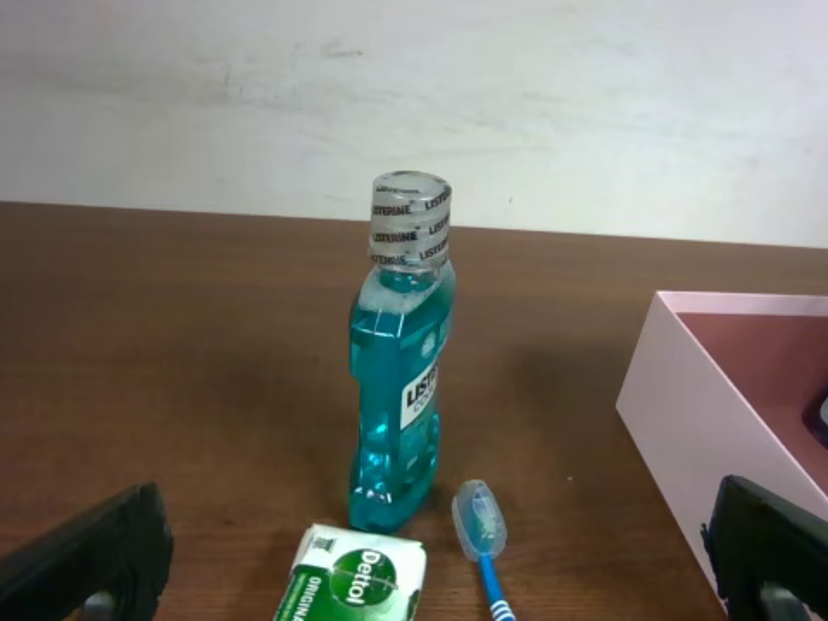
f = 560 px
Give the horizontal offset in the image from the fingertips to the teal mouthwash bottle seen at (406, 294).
15 millimetres left

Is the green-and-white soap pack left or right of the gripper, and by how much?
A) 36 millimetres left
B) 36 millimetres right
A

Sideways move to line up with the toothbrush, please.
15 millimetres right

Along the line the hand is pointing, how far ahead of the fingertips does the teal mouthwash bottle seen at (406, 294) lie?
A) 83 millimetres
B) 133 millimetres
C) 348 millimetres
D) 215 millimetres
B

